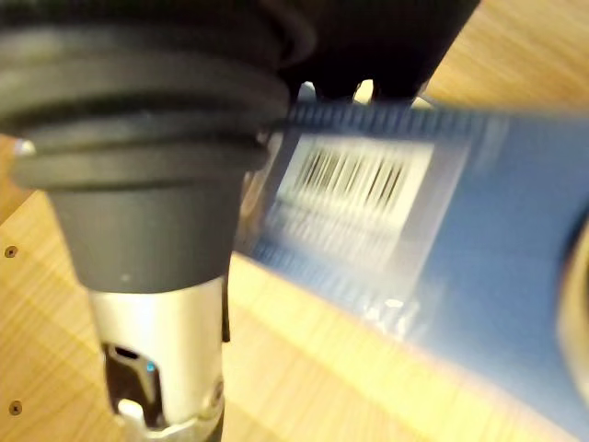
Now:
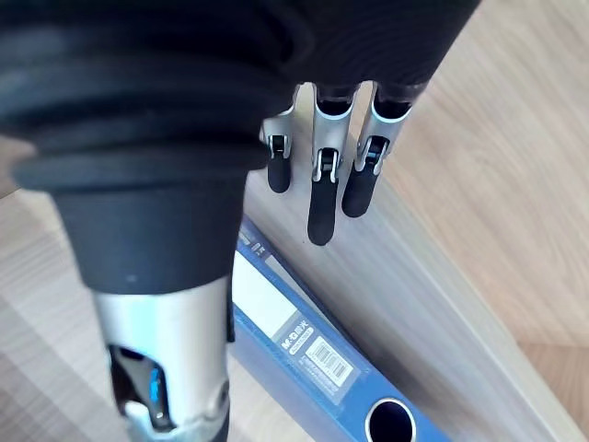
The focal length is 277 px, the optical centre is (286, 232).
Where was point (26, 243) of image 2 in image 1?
hidden
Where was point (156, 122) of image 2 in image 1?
on the gripper
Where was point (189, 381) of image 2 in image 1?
moved
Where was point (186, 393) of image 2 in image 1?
moved
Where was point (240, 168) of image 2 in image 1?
on the gripper
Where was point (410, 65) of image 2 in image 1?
on the gripper
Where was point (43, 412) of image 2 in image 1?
hidden
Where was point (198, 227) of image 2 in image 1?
on the gripper
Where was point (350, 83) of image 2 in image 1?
on the gripper
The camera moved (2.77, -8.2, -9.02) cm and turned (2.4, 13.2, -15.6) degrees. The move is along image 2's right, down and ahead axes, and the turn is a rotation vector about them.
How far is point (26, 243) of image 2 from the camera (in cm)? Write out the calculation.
Match in image 1: hidden, so can't triangulate
Estimated depth ≈ 36.5 cm
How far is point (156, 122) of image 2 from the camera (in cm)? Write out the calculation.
Match in image 1: it moves with the camera, so can't triangulate
Estimated depth ≈ 5.2 cm
